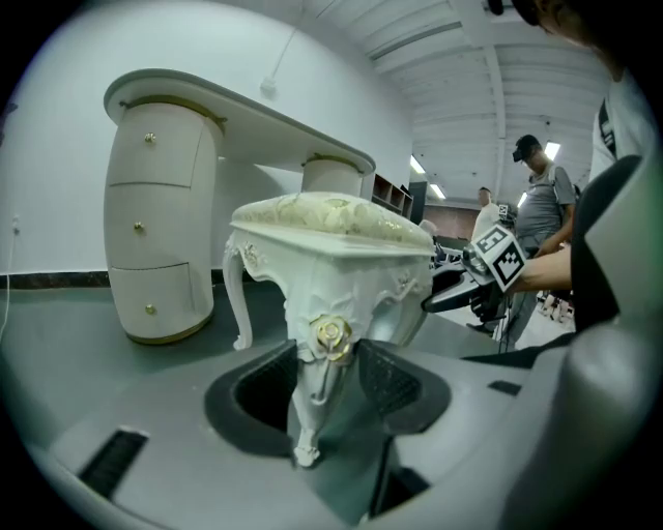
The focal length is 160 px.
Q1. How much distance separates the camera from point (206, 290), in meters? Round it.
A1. About 0.47m from the camera.

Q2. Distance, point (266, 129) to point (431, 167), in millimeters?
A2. Roughly 4381mm in a straight line.

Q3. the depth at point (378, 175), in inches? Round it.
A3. Depth: 50in.

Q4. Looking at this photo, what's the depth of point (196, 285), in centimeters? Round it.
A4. 41cm from the camera.

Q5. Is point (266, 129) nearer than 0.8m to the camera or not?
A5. Yep.

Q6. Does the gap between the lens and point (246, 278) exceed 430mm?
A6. Yep.

